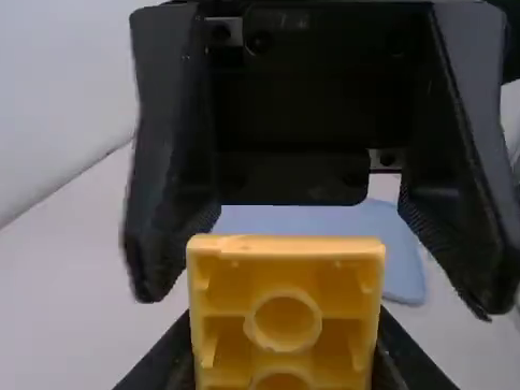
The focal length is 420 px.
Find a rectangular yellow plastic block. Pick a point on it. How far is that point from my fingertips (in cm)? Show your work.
Where the fingertips would meet: at (284, 322), depth ≈ 9.5 cm
Rectangular yellow plastic block: at (286, 306), depth ≈ 7.1 cm
Ahead = object depth - fingertip depth = 7.1 - 9.5 = -2.4 cm
Right of the fingertips ≈ 0.0 cm
Down from the fingertips ≈ -1.1 cm
Straight-line distance = sqrt(ahead^2 + right^2 + down^2) = sqrt((-2.4)^2 + 0.0^2 + (-1.1)^2) = 2.6 cm
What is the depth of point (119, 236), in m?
0.548
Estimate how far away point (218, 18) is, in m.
0.128
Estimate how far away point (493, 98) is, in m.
0.090
